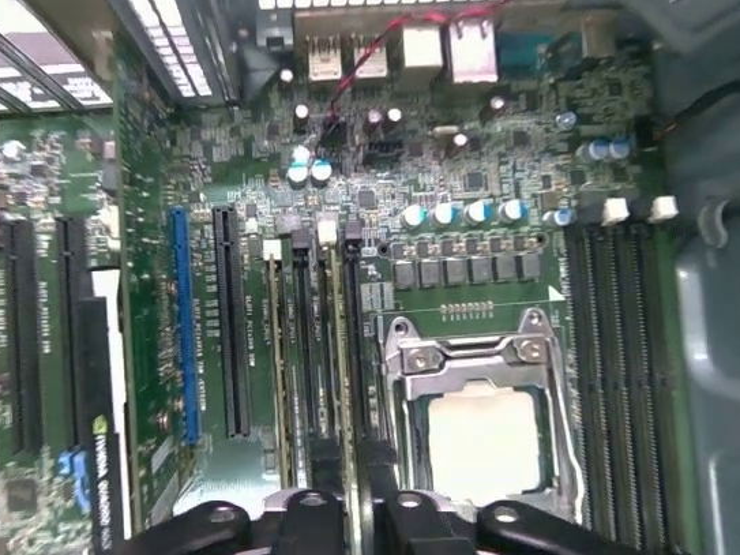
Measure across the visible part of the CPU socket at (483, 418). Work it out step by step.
Physical span ≈ 7.4 cm
Endpoints: (392, 424), (570, 413)
Span in pixels = √((570 − 392)² + (424 − 413)²) = 178 px
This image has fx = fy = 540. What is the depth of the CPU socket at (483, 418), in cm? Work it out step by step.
Depth = focal length × physical span ÷ span in pixels = 540 × 7.4 ÷ 178 = 22.4 cm
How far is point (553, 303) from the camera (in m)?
0.22
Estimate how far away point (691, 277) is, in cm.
22.3
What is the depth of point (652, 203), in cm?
21.2
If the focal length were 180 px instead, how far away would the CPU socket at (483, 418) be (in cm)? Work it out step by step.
Depth = focal length × physical span ÷ span in pixels = 180 × 7.4 ÷ 178 = 7.5 cm
